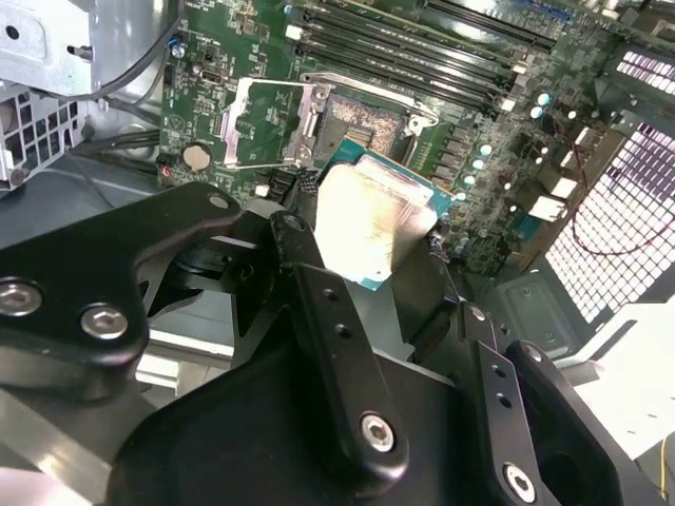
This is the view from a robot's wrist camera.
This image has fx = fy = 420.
### Is the spot at pixel (198, 203) more in the foreground than the spot at pixel (322, 89)?
(A) No (B) Yes
B

### I'd like the distance from the camera to the spot at pixel (652, 346).
(A) 23.8 centimeters (B) 11.3 centimeters
A

### In terms of distance to the camera, which is greater: the spot at pixel (463, 166) or the spot at pixel (339, 214)?
(A) the spot at pixel (463, 166) (B) the spot at pixel (339, 214)
A

### Estimate the distance from the camera to the spot at pixel (621, 317).
(A) 12.8 centimeters (B) 23.1 centimeters
B

### How far off is the spot at pixel (611, 449) from whoever took this picture?
(A) 8.5 centimeters (B) 16.8 centimeters (C) 4.4 centimeters (D) 2.2 centimeters
A

### Calculate the distance from the spot at pixel (322, 89) to the spot at pixel (652, 346).
(A) 13.6 centimeters (B) 7.2 centimeters (C) 3.8 centimeters (D) 25.7 centimeters
D

### Q: distance between the spot at pixel (339, 214) and the spot at pixel (463, 166)?
(A) 21.3 centimeters (B) 11.0 centimeters (C) 41.1 centimeters
A

